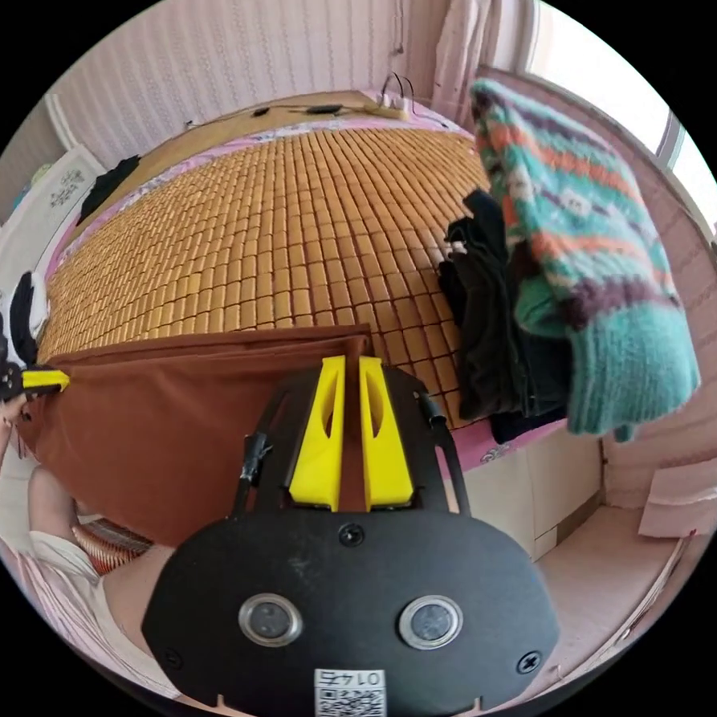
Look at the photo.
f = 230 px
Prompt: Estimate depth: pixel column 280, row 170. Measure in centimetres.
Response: It's about 40.5 cm away.

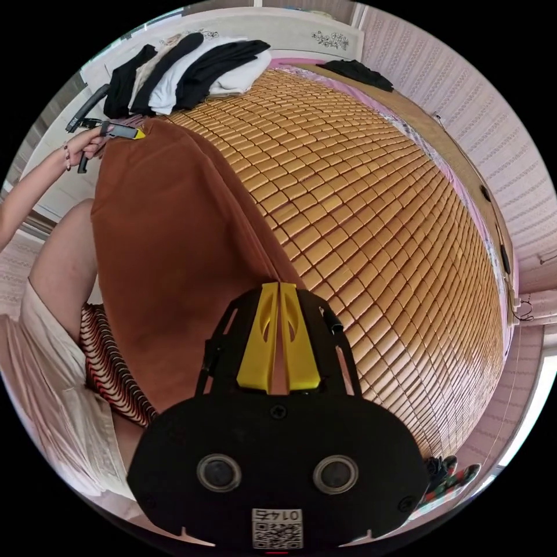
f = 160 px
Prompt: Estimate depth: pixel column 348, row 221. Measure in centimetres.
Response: It's about 24.2 cm away.

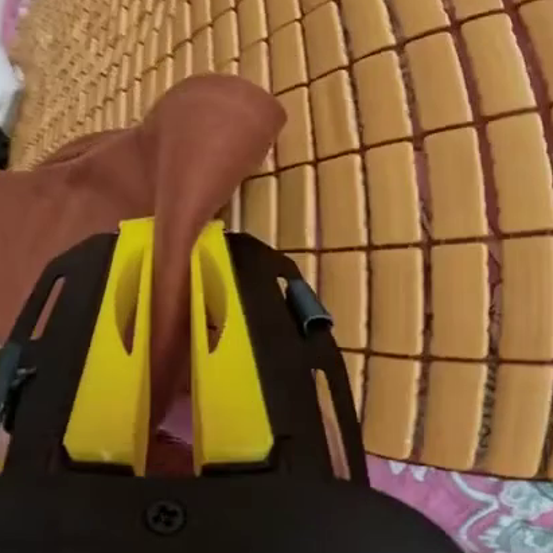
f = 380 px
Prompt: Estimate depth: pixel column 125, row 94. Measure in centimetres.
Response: It's about 30.5 cm away.

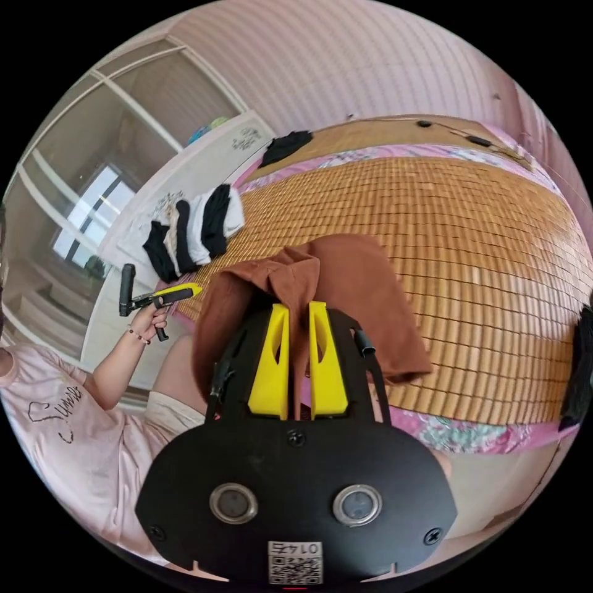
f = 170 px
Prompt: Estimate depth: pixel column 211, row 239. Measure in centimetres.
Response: It's about 66.5 cm away.

